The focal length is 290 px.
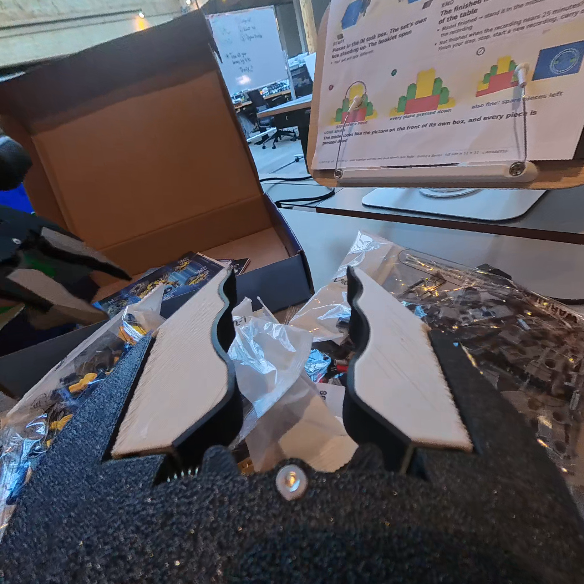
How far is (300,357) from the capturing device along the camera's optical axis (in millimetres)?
141

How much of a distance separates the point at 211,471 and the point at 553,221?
1.331 feet

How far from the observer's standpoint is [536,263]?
0.868ft

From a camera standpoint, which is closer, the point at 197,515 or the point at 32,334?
the point at 197,515

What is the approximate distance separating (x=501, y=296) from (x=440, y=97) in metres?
0.23

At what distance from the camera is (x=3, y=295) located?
0.24 meters

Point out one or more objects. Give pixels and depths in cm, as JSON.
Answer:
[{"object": "whiteboard", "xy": [248, 49], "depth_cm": 291.5}, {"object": "sheet", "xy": [471, 56], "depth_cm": 28.6}]

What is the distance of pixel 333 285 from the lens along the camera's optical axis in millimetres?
250

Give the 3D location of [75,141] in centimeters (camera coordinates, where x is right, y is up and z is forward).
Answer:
(-31.9, 22.0, 43.4)

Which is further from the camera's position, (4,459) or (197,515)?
(4,459)

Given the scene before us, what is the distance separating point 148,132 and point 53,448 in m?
0.49

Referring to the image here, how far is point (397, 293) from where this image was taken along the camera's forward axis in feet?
0.76

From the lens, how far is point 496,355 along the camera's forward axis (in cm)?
17.2

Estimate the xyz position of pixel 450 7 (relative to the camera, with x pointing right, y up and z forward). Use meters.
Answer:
(0.159, 0.282, 0.293)

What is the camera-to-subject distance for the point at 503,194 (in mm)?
375

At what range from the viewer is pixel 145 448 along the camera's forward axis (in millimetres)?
60

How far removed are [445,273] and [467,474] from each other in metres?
0.20

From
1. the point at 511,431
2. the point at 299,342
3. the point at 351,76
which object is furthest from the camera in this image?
the point at 351,76
